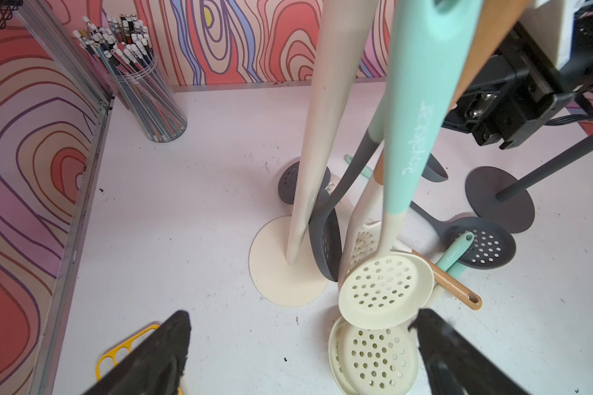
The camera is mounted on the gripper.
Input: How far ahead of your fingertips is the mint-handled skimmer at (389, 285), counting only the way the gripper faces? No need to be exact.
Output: ~12 centimeters
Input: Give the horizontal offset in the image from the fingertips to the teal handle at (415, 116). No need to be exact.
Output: right 3 centimeters
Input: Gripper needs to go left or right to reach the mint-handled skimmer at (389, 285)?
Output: right
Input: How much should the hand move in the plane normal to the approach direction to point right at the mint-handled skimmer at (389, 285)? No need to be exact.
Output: right 9 centimeters; down 11 centimeters
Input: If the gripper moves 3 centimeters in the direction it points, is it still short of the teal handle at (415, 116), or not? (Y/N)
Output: N
